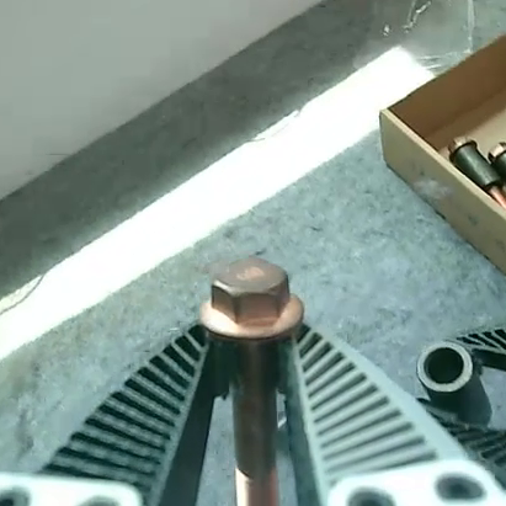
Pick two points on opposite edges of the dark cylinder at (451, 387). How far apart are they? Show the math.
Real size ≈ 1.7 cm
Edges: (430, 398), (478, 374)
Size in the image = √((478 − 430)² + (398 − 374)²) = 54 px
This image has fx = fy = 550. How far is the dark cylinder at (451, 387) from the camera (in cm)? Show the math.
Depth = focal length × real size / size in the image = 550 × 1.7 / 54 = 17.3 cm
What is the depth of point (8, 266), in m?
0.447
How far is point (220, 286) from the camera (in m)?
0.116
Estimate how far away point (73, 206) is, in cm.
46.8
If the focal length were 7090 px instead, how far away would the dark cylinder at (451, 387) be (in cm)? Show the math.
Depth = focal length × real size / size in the image = 7090 × 1.7 / 54 = 223.2 cm
